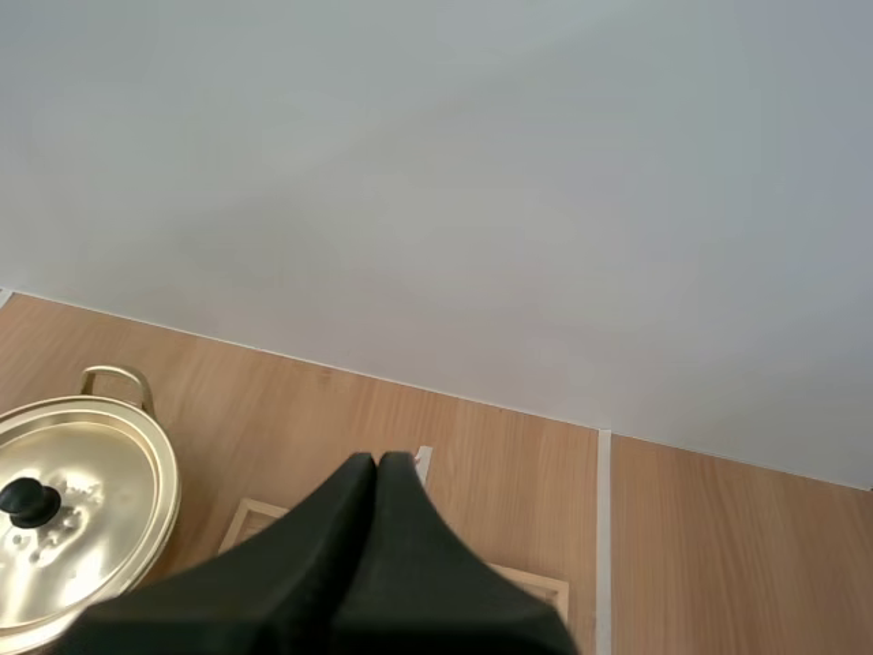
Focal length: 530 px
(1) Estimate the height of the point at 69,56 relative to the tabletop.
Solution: around 0.279 meters
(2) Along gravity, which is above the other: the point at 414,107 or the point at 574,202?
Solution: the point at 414,107
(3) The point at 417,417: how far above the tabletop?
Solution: around 0.000 meters
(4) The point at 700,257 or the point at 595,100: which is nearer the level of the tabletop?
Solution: the point at 700,257
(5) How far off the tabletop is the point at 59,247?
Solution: around 0.093 meters
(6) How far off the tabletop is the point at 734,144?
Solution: around 0.305 meters
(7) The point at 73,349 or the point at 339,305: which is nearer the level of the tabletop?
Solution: the point at 73,349
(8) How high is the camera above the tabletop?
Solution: around 0.445 meters
